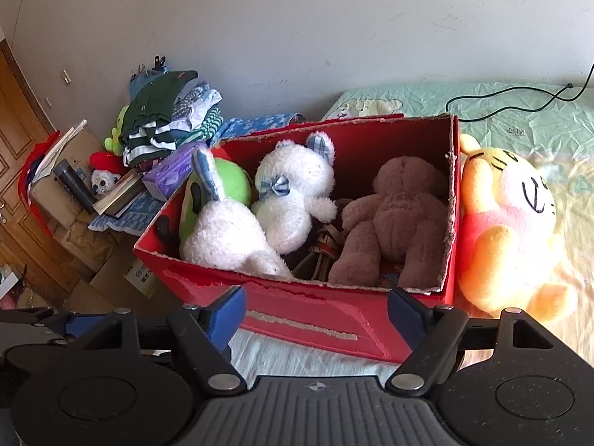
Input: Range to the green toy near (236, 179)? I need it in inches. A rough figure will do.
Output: 12in
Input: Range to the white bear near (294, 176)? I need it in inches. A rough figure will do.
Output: 11in
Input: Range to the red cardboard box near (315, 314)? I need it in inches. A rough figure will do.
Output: 8in
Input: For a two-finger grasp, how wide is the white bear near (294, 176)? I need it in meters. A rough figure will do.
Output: 0.07m
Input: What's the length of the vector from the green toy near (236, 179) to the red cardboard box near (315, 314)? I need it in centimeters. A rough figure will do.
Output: 17cm
